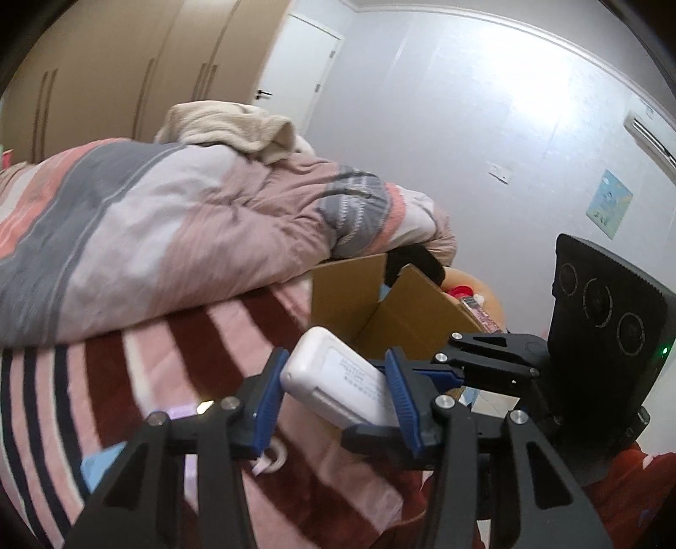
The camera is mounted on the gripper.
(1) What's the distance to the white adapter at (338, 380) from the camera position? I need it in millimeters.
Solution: 103
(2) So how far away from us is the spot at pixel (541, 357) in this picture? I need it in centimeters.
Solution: 12.1
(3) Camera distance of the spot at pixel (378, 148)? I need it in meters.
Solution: 2.074
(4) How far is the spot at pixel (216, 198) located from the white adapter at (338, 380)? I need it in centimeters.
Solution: 48.7
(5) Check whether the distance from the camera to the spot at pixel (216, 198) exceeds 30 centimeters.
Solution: yes
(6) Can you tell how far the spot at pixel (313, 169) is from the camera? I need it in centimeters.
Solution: 79.4
